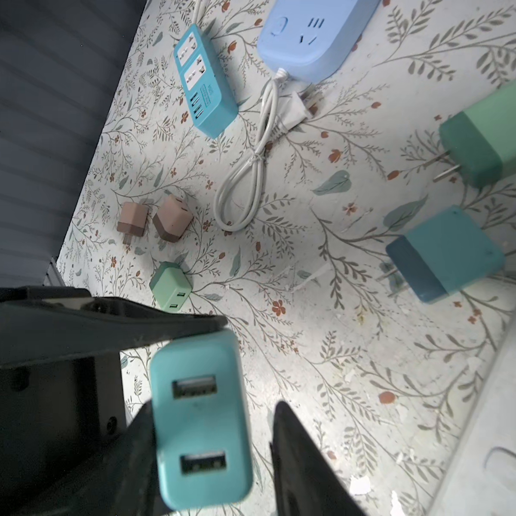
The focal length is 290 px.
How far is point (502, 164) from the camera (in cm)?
16.4
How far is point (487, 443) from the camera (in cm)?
14.4
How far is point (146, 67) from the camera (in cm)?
54.1
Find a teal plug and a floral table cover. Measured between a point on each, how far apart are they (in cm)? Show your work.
Teal plug: pixel (198, 391), depth ≈ 8.2 cm
Floral table cover: pixel (376, 364), depth ≈ 20.9 cm
Offset across the image ≈ 12.7 cm
Depth offset = 20.9 − 8.2 = 12.7 cm
Straight-line distance = √(offset across the image² + depth offset²) = √(12.7² + 12.7²) = 18.0 cm
